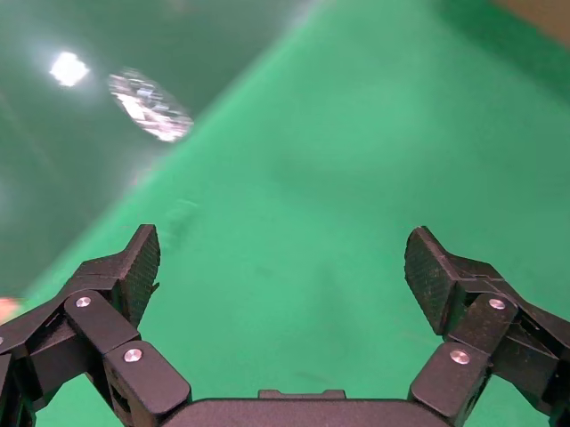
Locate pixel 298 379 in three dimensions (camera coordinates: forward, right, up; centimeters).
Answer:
(24.5, 0.8, -10.6)

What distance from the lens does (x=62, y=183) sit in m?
0.314

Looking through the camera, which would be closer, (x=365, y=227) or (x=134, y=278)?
(x=134, y=278)

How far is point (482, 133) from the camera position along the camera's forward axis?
0.236 meters

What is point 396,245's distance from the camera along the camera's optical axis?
24.1cm

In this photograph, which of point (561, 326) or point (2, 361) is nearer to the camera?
point (2, 361)

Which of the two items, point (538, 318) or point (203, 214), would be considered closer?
point (538, 318)

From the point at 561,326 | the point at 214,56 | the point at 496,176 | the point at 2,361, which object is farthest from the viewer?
the point at 214,56

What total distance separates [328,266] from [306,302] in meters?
0.027

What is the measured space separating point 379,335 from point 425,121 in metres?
0.134

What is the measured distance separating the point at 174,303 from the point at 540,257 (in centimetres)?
22.9

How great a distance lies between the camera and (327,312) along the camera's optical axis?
0.246m

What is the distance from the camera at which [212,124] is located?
0.282 meters

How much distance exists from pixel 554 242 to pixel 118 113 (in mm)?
312

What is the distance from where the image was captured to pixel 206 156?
280 millimetres

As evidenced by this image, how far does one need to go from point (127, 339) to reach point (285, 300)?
17.3 cm

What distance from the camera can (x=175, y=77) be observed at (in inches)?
11.80

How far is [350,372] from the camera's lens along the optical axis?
0.781 feet

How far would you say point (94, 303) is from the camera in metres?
0.099

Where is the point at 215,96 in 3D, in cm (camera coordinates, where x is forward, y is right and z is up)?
(28.8, -5.3, 8.8)

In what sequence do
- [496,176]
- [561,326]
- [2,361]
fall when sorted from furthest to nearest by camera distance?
[496,176] > [561,326] > [2,361]

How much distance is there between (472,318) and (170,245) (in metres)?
0.222

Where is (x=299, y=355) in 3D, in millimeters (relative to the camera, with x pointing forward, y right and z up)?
(247, 9, -91)
